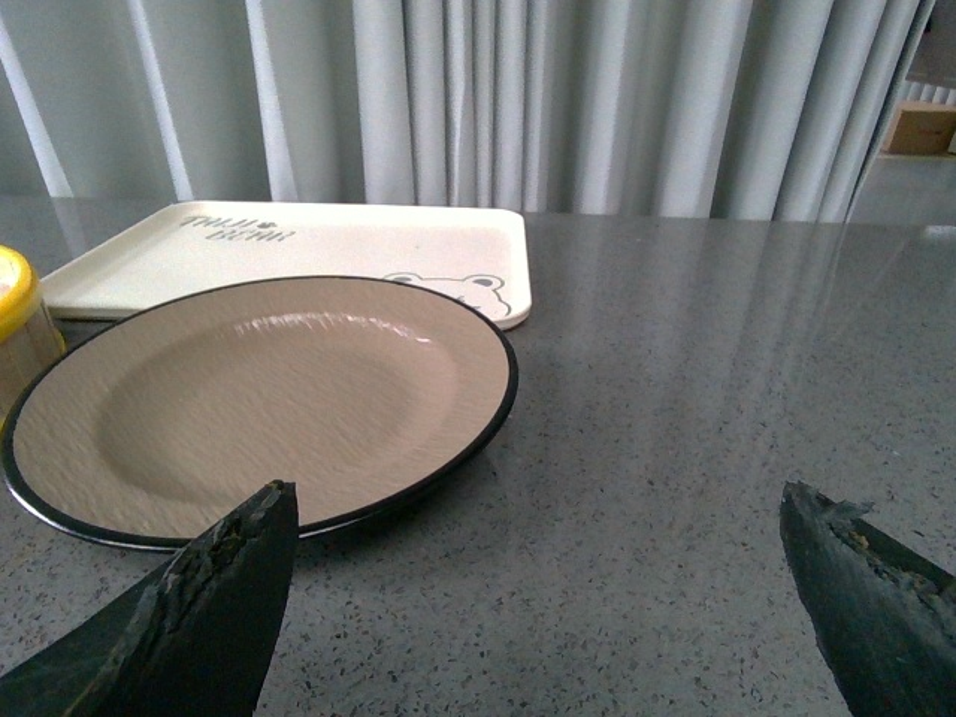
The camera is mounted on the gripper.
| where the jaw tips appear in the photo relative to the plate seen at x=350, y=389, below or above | below |
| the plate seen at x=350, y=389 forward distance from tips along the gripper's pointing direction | 0.198m |
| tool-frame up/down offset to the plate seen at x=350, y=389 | 0.104m down |
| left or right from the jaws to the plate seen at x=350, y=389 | left |
